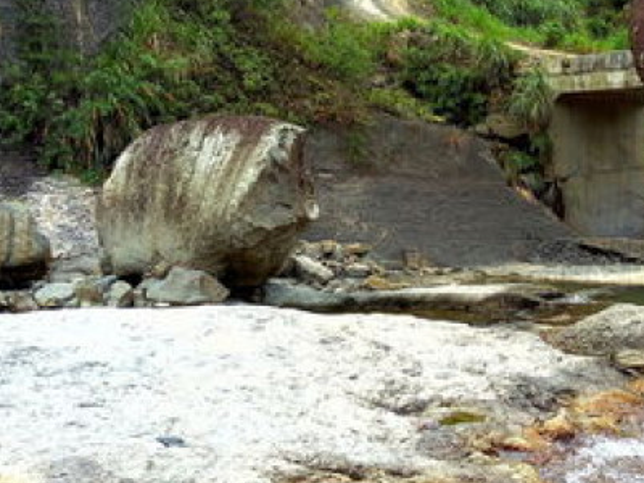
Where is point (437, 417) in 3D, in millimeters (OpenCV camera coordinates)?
(636, 971, 6146)

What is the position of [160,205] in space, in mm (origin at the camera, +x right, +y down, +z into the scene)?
(-1759, -409, 12689)

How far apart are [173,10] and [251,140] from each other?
30.7 ft

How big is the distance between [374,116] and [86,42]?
5.32 meters

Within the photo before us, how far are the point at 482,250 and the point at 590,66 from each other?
6.66m

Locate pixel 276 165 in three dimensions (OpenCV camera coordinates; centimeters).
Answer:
(-48, -84, 1227)

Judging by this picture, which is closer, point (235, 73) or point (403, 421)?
point (403, 421)

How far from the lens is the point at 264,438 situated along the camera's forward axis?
17.1 feet

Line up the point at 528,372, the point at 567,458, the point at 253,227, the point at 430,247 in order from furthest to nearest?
1. the point at 430,247
2. the point at 253,227
3. the point at 528,372
4. the point at 567,458

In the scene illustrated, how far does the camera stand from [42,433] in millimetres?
5081

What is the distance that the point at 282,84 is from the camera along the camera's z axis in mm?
20974

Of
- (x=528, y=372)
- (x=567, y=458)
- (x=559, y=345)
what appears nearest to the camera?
(x=567, y=458)

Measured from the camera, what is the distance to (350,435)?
18.0ft

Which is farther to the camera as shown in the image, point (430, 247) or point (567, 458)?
point (430, 247)

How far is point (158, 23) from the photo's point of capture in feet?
66.6

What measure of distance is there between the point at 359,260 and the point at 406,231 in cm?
174

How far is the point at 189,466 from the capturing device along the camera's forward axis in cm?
463

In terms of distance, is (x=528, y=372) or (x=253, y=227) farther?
(x=253, y=227)

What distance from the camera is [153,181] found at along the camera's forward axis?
12872 millimetres

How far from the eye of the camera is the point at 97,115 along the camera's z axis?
17953 mm

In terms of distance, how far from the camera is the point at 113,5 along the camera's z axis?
20.5 m

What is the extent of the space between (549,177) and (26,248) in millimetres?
13717

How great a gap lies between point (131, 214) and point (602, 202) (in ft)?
47.5
